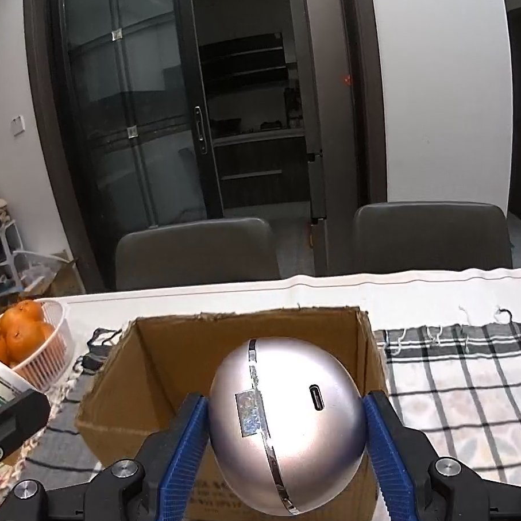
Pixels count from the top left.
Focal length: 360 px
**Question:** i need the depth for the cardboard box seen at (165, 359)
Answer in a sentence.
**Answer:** Measured from the camera, the cardboard box seen at (165, 359) is 367 millimeters away.

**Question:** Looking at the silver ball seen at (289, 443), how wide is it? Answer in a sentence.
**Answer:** The silver ball seen at (289, 443) is roughly 49 millimeters across.

